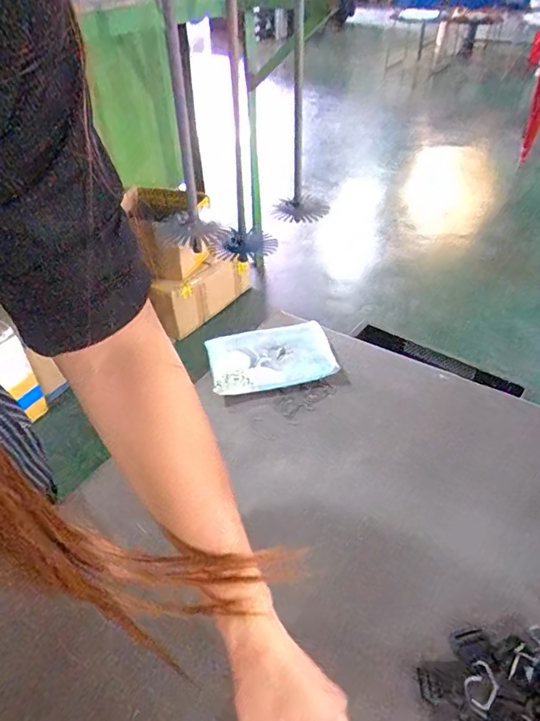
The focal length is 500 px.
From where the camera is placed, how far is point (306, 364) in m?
0.644

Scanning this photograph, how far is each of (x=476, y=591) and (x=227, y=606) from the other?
0.248 meters

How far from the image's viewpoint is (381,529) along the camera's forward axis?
497 mm

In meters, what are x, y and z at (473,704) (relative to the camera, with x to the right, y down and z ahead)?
(0.153, 0.258, 0.372)

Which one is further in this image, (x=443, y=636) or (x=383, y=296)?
(x=383, y=296)

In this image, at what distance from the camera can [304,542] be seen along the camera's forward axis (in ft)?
1.609

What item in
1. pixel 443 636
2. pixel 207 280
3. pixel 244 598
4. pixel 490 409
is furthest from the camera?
pixel 207 280

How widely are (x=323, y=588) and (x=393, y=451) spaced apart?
182 mm

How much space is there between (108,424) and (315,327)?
0.425 m

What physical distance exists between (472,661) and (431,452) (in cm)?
22.3

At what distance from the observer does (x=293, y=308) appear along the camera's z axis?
78.97 inches

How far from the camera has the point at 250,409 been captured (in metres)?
0.611

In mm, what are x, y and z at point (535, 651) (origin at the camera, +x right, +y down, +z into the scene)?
(211, 231, 393)

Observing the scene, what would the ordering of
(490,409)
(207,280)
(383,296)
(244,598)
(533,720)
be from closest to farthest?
(244,598) → (533,720) → (490,409) → (207,280) → (383,296)

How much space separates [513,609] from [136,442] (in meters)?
0.347

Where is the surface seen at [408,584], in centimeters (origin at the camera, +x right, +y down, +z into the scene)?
(12.6, 20.4, 45.1)

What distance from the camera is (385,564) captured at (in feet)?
1.536

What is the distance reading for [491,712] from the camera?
367 mm

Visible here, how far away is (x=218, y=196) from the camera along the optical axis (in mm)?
1466

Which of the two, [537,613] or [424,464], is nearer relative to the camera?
[537,613]

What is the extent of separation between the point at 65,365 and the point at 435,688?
0.370 metres

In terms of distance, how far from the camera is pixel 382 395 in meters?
0.641

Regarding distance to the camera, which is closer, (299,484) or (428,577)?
(428,577)
